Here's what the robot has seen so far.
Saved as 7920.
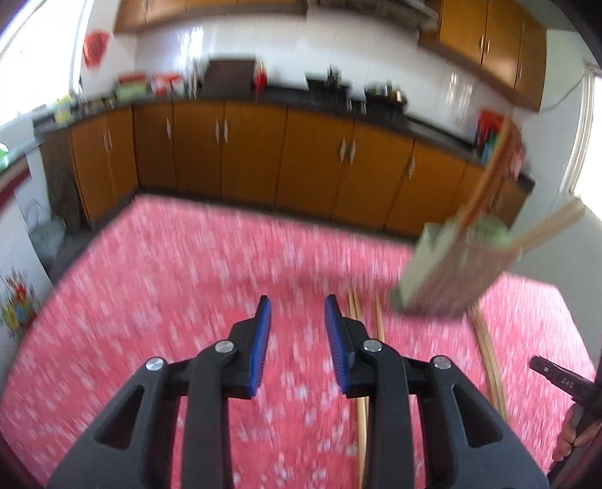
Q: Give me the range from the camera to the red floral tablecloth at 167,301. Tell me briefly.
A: It's 22.8 cm away.
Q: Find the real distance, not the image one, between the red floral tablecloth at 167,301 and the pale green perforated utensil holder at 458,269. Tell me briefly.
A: The distance is about 32.4 cm.
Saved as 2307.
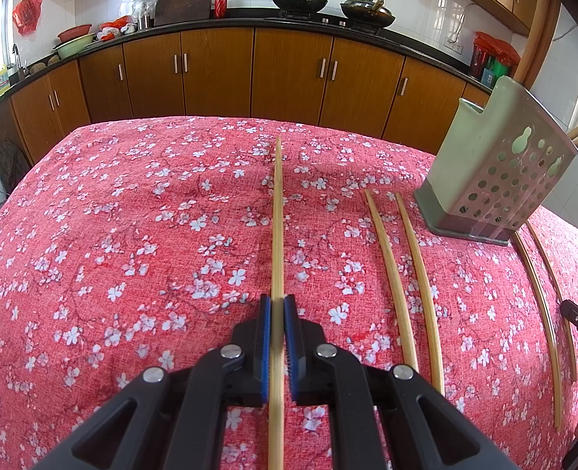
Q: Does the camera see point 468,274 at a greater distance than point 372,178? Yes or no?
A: no
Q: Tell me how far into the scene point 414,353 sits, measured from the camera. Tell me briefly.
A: Roughly 11.2 cm.
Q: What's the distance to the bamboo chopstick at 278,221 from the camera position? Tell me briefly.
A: Roughly 16.0 cm from the viewpoint.
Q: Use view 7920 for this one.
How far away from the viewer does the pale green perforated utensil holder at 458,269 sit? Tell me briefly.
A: 21.1 cm from the camera.
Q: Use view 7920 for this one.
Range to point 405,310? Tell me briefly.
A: Point 405,310 sits about 26.5 cm away.
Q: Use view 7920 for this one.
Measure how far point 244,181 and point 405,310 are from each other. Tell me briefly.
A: About 134.9 cm.
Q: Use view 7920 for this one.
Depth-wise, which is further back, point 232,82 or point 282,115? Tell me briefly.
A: It's point 232,82.
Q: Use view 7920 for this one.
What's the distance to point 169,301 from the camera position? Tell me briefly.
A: 22.8 cm.
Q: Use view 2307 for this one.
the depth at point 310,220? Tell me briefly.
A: Approximately 17.0 cm.
